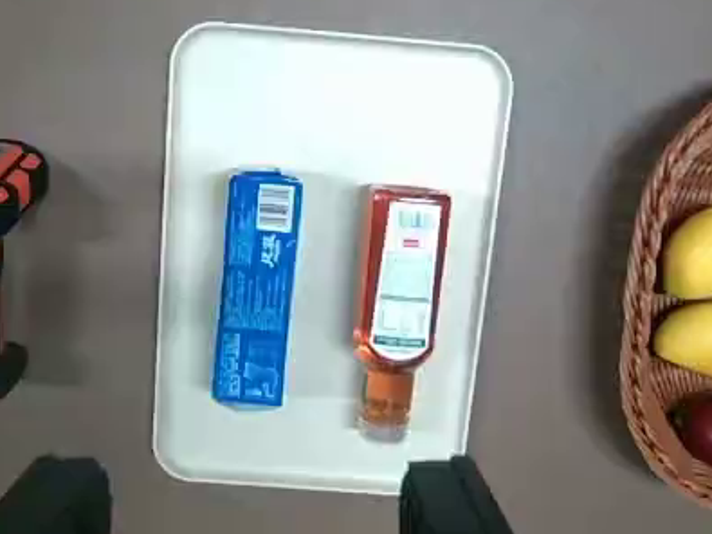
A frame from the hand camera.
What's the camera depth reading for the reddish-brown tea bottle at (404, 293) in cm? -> 52.0 centimetres.
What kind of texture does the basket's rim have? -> It has a woven, braided texture.
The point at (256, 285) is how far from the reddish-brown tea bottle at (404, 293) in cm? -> 10.9 centimetres.
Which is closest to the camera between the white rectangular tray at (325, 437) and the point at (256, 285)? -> The point at (256, 285).
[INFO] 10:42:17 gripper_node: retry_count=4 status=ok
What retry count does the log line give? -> 4 retries
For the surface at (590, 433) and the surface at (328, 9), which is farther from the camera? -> The surface at (590, 433).
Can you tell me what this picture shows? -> A blue carton and a bottle of reddish-brown liquid lie on a white tray on a grey surface, with part of a fruit basket on the right and part of a black and red object on the left.
